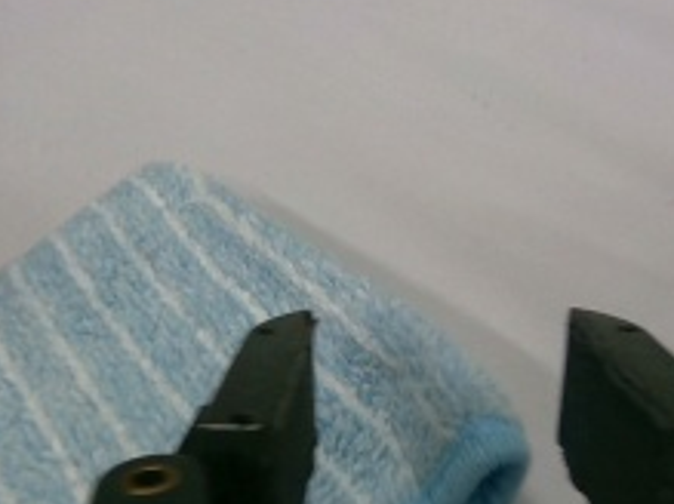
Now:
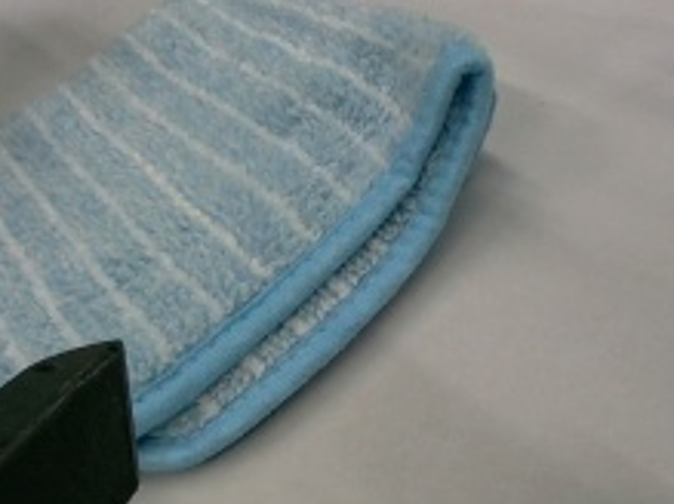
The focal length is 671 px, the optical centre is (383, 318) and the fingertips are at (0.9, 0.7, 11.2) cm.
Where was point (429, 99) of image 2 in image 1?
[443, 478]
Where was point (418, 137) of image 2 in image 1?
out of view
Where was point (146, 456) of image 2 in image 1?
out of view
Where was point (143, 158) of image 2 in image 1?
[64, 450]
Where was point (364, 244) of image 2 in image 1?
out of view
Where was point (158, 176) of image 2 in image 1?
[81, 490]
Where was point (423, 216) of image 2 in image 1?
out of view
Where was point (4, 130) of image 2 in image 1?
out of view
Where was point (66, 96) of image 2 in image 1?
out of view
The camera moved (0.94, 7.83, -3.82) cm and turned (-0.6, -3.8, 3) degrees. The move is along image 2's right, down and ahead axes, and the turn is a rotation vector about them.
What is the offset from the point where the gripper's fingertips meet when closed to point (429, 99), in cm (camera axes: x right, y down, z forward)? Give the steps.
Match in image 1: (443, 478)
Lens distortion: small
Corrected for the turn = (443, 478) rotated by (0.6, 3.8, -3) degrees = (496, 467)
Parallax in y = 467 - 99 = 368 px
Pixels from centre = 467 - 318 = 149 px
Depth = (focal length × move down - pixels from centre × move ahead) / parallax = (671 × 7.83 - 149 × (-3.82)) / 368 = (5253.93 - (-569.18)) / 368 = 5823.11 / 368 = 15.8 cm
Right of the camera = (x - centre x) × depth / focal length = (429 - 383) × 15.8 / 671 = 1.1 cm
Down from the camera = (y - centre y) × depth / focal length = (99 - 318) × 15.8 / 671 = -5.2 cm
Offset = (right, down, depth) - fingertips = (1.1, -5.2, 15.8) - (0.9, 0.7, 11.2) = (0.2, -5.9, 4.6) cm
Would the fingertips close on that exact spot? no
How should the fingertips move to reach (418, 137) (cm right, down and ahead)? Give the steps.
Match in image 1: out of view, so can't triangulate
Depth by eye ≈ 16.0 cm
Right of the camera = (x - centre x) × depth / focal length = (418 - 383) × 16.0 / 671 = 0.8 cm
Down from the camera = (y - centre y) × depth / focal length = (137 - 318) × 16.0 / 671 = -4.3 cm
Offset = (right, down, depth) - fingertips = (0.8, -4.3, 16.0) - (0.9, 0.7, 11.2) = (-0.1, -5.0, 4.8) cm
Would the fingertips close on that exact spot? no
